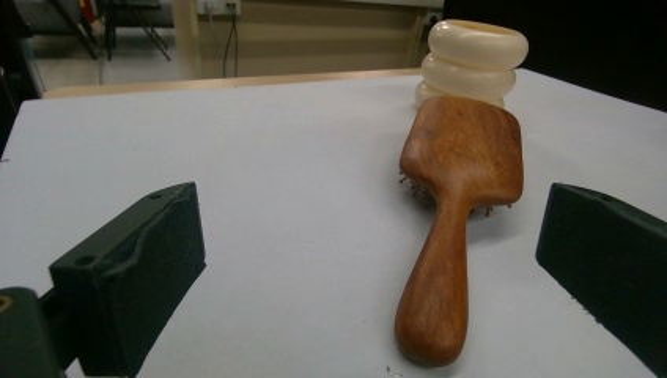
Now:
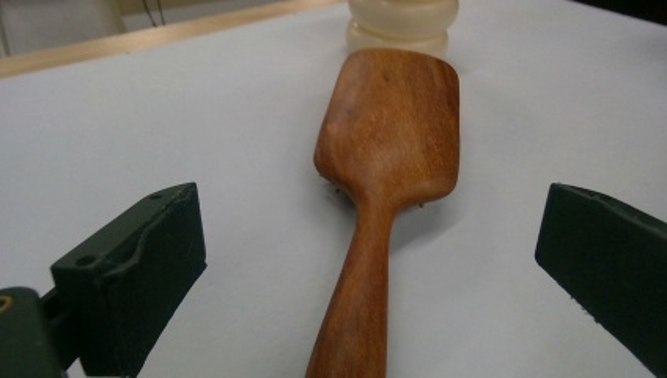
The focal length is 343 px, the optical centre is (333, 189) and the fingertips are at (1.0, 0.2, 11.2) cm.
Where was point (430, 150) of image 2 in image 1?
[499, 165]
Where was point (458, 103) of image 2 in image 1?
[520, 139]
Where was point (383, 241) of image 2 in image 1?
[462, 222]
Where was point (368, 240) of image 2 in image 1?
[450, 218]
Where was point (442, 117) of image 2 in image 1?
[508, 146]
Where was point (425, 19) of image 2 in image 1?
[487, 84]
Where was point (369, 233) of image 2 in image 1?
[451, 214]
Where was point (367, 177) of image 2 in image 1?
[447, 176]
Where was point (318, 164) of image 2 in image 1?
[403, 166]
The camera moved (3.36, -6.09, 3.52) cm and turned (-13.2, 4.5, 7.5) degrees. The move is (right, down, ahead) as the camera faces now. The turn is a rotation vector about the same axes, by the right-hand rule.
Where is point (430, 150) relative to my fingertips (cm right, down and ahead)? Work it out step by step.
In image 1: (499, 165)
Lens distortion: small
Corrected for the turn = (499, 165) rotated by (13.2, -4.5, -7.5) degrees = (464, 65)
Shift in y = 65 − 150 = -85 px
Pixels from centre = 65 − 189 = -124 px
Depth = (focal length × move down − pixels from centre × move ahead) ÷ shift = (343 × (-6.09) − (-124) × 3.52) ÷ (-85) = (-2088.87 − (-436.48)) ÷ (-85) = -1652.39 ÷ (-85) = 19.4 cm
Right of the camera = (x − centre x) × depth ÷ focal length = (430 − 333) × 19.4 ÷ 343 = 5.5 cm
Down from the camera = (y − centre y) × depth ÷ focal length = (150 − 189) × 19.4 ÷ 343 = -2.2 cm
Offset = (right, down, depth) − fingertips = (5.5, -2.2, 19.4) − (1.0, 0.2, 11.2) = (4.5, -2.4, 8.2) cm
Between the fingers? no
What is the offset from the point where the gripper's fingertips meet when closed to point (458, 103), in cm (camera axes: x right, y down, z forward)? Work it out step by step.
In image 1: (520, 139)
Lens distortion: small
Corrected for the turn = (520, 139) rotated by (13.2, -4.5, -7.5) degrees = (485, 34)
Shift in y = 34 − 103 = -69 px
Pixels from centre = 34 − 189 = -155 px
Depth = (focal length × move down − pixels from centre × move ahead) ÷ shift = (343 × (-6.09) − (-155) × 3.52) ÷ (-69) = (-2088.87 − (-545.6)) ÷ (-69) = -1543.27 ÷ (-69) = 22.4 cm
Right of the camera = (x − centre x) × depth ÷ focal length = (458 − 333) × 22.4 ÷ 343 = 8.2 cm
Down from the camera = (y − centre y) × depth ÷ focal length = (103 − 189) × 22.4 ÷ 343 = -5.6 cm
Offset = (right, down, depth) − fingertips = (8.2, -5.6, 22.4) − (1.0, 0.2, 11.2) = (7.2, -5.8, 11.2) cm
Between the fingers? no
